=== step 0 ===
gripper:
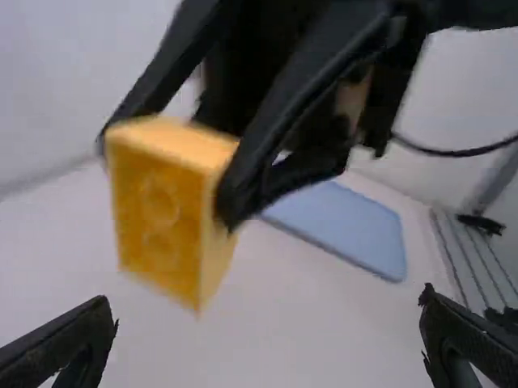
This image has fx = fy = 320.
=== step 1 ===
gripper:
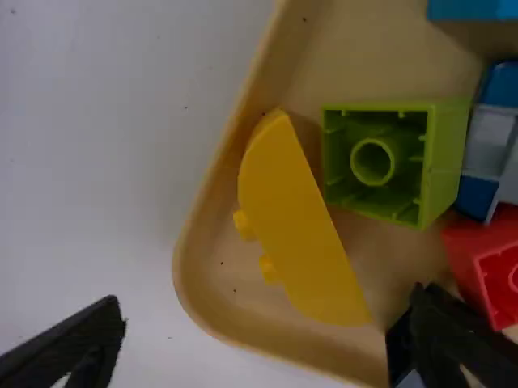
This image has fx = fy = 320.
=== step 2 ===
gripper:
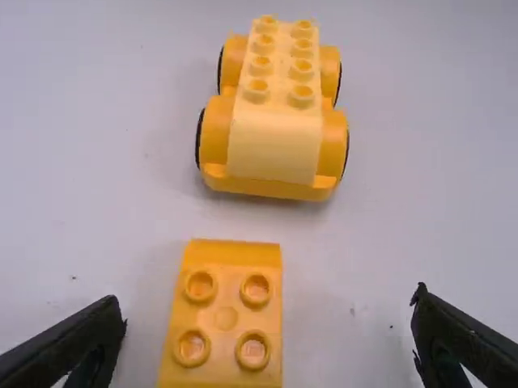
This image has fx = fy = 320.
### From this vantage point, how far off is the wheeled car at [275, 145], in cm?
About 11.2 cm

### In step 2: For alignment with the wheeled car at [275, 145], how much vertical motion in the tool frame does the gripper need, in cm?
4.0 cm up

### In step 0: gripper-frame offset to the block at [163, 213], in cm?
2.5 cm to the left, 3.5 cm up, 0.3 cm back

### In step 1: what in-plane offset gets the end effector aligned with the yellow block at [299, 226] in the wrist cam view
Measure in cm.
0.9 cm to the right, 2.8 cm up

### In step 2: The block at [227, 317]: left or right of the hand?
Left

